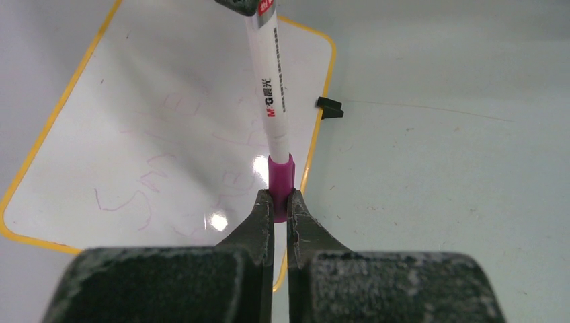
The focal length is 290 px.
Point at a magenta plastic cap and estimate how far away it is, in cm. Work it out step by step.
Pixel: (281, 176)
Opposite edges: (269, 189), (294, 188)
Size in the image = √((294 − 269)² + (189 − 188)²) = 25 px
Actual size ≈ 1.2 cm
Distance from the camera = focal length × actual size / size in the image = 290 × 1.2 / 25 = 13.9 cm
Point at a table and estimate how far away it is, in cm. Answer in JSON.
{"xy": [436, 188], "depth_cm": 28.7}
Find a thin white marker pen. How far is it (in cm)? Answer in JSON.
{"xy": [271, 87], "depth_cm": 10.2}
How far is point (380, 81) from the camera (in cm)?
37.3
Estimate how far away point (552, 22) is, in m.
0.290
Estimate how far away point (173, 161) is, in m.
0.315
